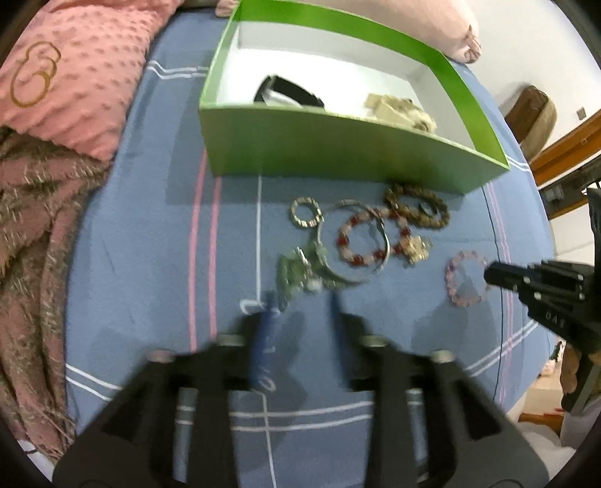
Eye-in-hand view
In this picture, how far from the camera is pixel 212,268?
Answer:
14.4 cm.
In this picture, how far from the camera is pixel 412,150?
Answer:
14.1 cm.
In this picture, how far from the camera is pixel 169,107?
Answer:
16.5 cm.
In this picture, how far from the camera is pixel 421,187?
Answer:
20.0 cm.
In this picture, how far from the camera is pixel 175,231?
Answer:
14.4 cm.
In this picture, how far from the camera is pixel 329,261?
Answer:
16.4 cm.
